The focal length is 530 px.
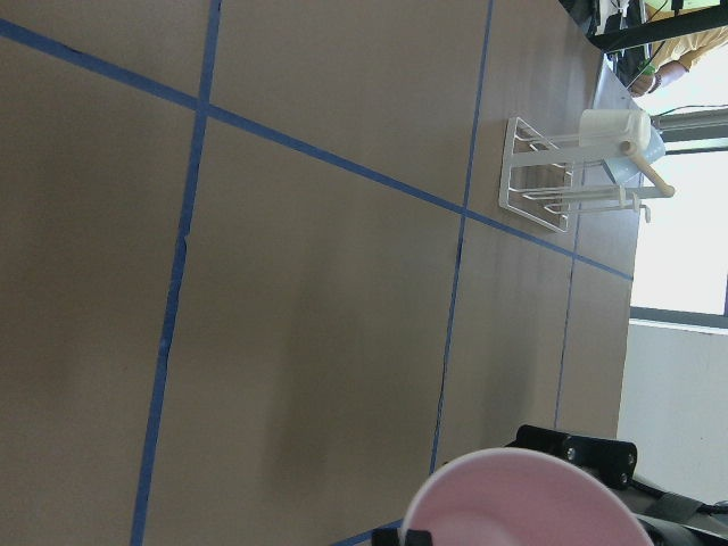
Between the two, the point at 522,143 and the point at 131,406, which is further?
the point at 522,143

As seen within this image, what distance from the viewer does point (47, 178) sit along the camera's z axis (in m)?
0.34

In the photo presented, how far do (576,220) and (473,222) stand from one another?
37.6 centimetres

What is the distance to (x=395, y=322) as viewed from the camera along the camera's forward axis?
610mm

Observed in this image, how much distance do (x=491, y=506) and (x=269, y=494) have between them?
0.30 meters

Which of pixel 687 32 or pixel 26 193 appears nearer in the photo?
pixel 26 193

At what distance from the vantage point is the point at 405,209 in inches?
24.05

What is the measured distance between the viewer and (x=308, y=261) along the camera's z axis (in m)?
0.51

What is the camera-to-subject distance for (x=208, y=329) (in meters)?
0.43

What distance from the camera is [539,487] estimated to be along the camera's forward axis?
0.23 m

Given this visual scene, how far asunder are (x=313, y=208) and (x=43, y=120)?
23.3 cm

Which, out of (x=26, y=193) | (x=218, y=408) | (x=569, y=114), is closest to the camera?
(x=26, y=193)

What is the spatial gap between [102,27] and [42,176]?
11.0cm

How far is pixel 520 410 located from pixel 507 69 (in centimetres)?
53.3

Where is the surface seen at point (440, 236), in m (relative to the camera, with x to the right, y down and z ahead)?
(0.096, -0.051, 0.668)

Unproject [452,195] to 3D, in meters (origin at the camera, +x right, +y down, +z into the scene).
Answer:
(0.113, -0.104, 0.681)

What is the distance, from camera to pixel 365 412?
58.1cm

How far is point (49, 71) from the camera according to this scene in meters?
0.33

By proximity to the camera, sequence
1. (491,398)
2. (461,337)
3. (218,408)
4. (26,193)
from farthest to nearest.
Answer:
(491,398) → (461,337) → (218,408) → (26,193)

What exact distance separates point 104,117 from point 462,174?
454 mm

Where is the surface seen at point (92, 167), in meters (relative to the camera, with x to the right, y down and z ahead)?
(-0.183, -0.073, 0.355)

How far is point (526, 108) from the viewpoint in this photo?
81.6cm

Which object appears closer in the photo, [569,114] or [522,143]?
[522,143]
